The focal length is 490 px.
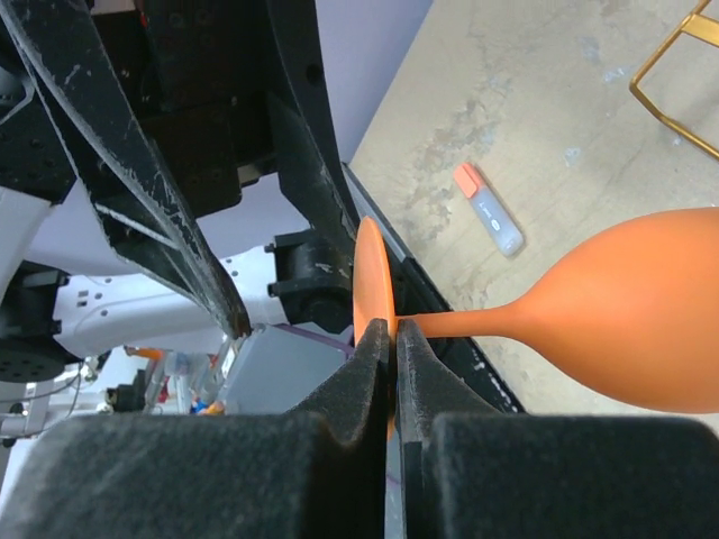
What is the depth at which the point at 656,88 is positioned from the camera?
1.122 feet

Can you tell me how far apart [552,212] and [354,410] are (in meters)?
0.36

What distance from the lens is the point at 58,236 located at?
66.5cm

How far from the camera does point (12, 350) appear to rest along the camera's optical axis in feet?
1.36

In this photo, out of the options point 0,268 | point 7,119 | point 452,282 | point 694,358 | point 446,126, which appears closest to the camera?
point 694,358

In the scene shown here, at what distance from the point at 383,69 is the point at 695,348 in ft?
2.03

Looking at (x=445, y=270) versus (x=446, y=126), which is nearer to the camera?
(x=445, y=270)

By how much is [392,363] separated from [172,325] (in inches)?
15.13

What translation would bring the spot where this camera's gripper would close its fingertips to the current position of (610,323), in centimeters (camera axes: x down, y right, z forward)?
(0.0, 6.9, -0.2)

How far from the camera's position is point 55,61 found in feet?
0.50

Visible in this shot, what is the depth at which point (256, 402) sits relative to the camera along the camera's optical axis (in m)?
0.80

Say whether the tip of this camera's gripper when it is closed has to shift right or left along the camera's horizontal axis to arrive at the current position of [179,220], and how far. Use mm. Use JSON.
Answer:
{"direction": "left", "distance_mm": 69}

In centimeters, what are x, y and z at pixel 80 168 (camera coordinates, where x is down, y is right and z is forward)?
(-3.6, -10.1, 18.5)

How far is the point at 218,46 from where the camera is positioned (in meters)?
0.19

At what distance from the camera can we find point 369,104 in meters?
0.70

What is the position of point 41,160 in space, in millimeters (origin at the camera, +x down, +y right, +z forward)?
(-60, -173, 280)

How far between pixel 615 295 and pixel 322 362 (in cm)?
53.3

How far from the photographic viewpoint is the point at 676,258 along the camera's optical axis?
0.15m

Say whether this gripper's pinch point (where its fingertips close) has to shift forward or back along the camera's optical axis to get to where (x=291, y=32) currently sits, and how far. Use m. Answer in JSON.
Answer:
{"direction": "forward", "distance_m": 0.035}

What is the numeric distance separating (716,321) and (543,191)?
288 mm

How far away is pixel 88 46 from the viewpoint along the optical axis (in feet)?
0.51

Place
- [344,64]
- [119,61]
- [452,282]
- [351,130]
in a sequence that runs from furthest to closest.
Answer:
[351,130] → [344,64] → [452,282] → [119,61]

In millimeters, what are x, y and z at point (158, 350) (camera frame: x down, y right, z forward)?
(242, -590, 1489)

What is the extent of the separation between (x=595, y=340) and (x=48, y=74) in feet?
0.61

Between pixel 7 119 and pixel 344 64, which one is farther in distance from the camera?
pixel 344 64

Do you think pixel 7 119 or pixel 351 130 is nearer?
pixel 7 119

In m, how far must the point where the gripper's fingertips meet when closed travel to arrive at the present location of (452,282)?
0.34
